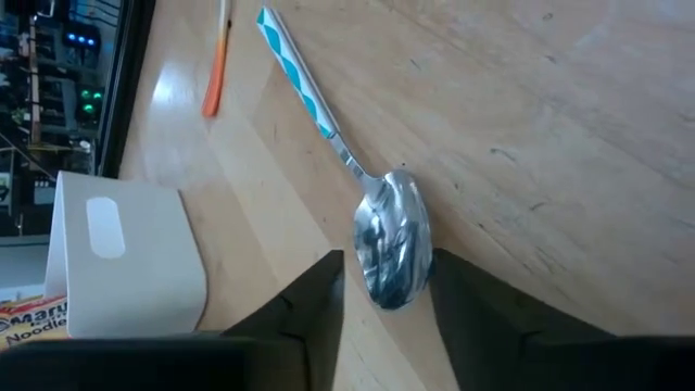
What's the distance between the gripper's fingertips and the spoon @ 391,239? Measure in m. 0.007 metres
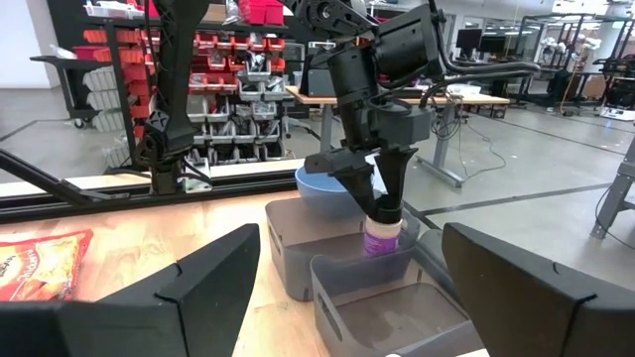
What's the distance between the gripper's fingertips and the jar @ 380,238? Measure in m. 0.330 metres
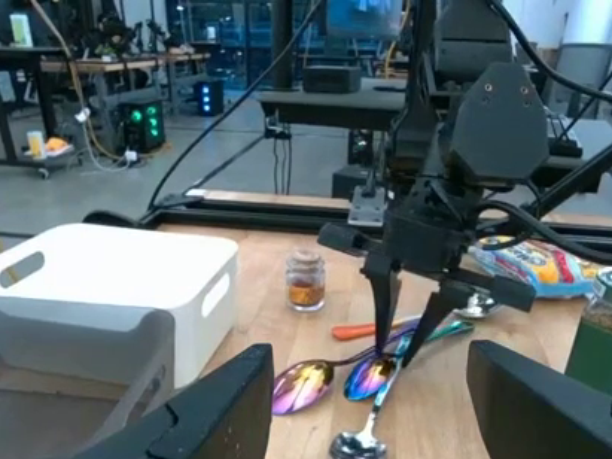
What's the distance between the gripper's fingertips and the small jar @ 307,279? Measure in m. 0.383 metres
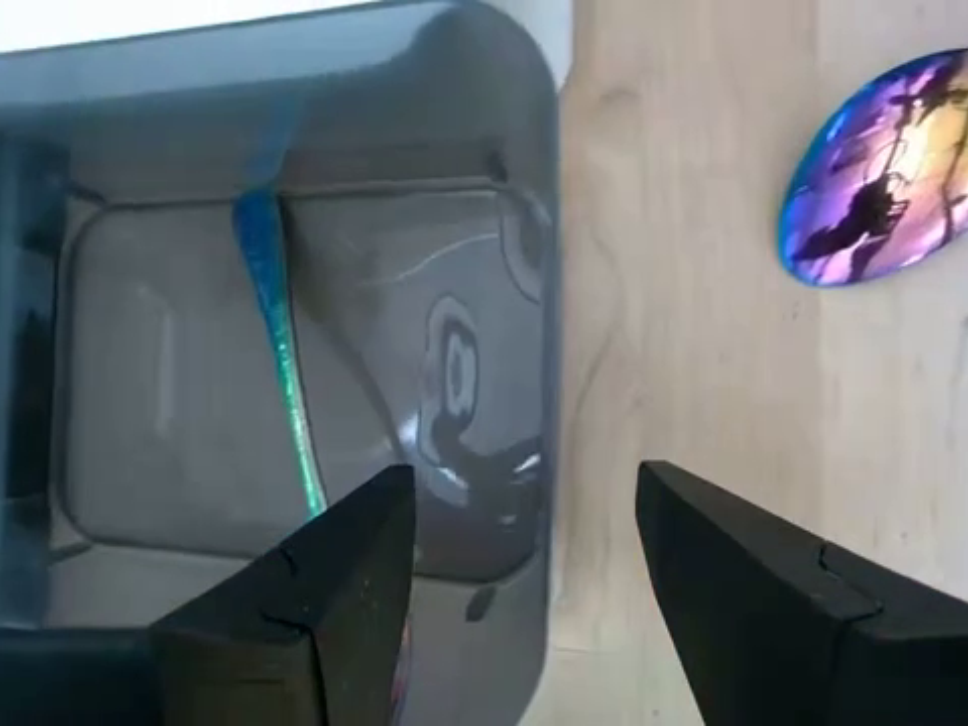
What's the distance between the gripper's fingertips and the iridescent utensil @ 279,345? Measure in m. 0.122 metres
